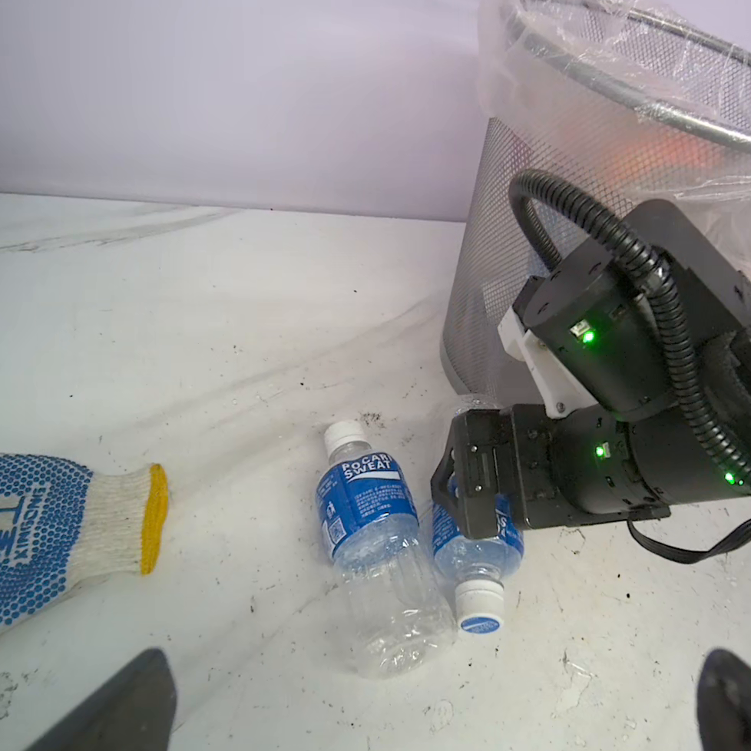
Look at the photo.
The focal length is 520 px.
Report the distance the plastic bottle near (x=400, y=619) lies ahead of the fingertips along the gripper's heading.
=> Looks like 16.3 cm.
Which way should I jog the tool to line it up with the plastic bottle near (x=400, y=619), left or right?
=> I'm going with left.
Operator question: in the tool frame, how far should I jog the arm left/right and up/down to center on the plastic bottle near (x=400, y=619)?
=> It's 2.2 cm to the left and 17.4 cm down in the gripper's frame.
